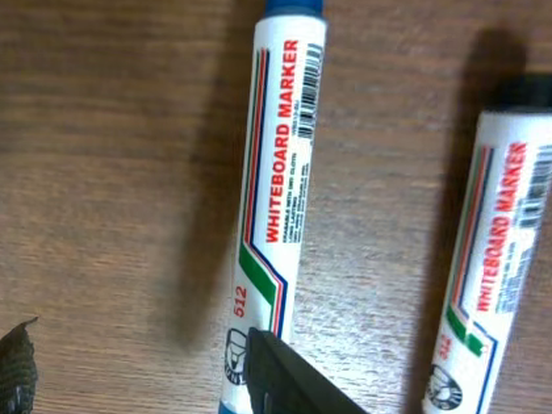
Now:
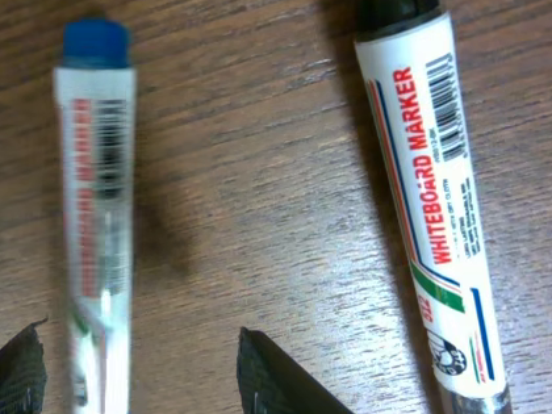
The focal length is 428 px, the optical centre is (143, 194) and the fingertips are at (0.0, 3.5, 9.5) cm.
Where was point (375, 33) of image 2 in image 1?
[507, 108]
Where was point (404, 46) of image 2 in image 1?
[528, 126]
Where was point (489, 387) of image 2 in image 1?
out of view
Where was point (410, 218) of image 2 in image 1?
[468, 266]
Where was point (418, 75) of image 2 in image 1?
[530, 153]
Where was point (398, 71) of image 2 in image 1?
[515, 144]
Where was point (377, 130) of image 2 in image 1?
[469, 187]
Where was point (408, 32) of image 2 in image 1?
[536, 115]
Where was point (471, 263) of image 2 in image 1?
[501, 318]
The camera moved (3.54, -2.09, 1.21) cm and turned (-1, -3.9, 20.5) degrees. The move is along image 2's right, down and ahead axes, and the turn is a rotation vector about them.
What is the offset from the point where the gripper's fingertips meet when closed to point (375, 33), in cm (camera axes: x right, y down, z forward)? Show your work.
In image 1: (507, 108)
Lens distortion: small
With the camera's turn undone = (507, 108) rotated by (1, 3.9, -20.5) degrees = (503, -41)
Parallax in x = 503 - 375 = 128 px
Pixels from centre = 503 - 143 = 360 px
Depth = (focal length × move right - pixels from centre × move ahead) / parallax = (428 × 3.54 - 360 × 1.21) / 128 = (1515.12 - 435.6) / 128 = 1079.52 / 128 = 8.4 cm
Right of the camera = (x - centre x) × depth / focal length = (375 - 143) × 8.4 / 428 = 4.6 cm
Down from the camera = (y - centre y) × depth / focal length = (33 - 194) × 8.4 / 428 = -3.2 cm
From the fingertips = (right, down, depth) - fingertips = (4.6, -3.2, 8.4) - (0.0, 3.5, 9.5) = (4.6, -6.7, -1.1) cm
Between the fingers? no
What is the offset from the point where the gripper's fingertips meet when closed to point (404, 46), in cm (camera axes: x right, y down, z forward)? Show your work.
In image 1: (528, 126)
Lens distortion: small
With the camera's turn undone = (528, 126) rotated by (1, 3.9, -20.5) degrees = (532, -31)
Parallax in x = 532 - 404 = 128 px
Pixels from centre = 532 - 143 = 389 px
Depth = (focal length × move right - pixels from centre × move ahead) / parallax = (428 × 3.54 - 389 × 1.21) / 128 = (1515.12 - 470.69) / 128 = 1044.43 / 128 = 8.2 cm
Right of the camera = (x - centre x) × depth / focal length = (404 - 143) × 8.2 / 428 = 5.0 cm
Down from the camera = (y - centre y) × depth / focal length = (46 - 194) × 8.2 / 428 = -2.8 cm
From the fingertips = (right, down, depth) - fingertips = (5.0, -2.8, 8.2) - (0.0, 3.5, 9.5) = (5.0, -6.3, -1.3) cm
Between the fingers? no
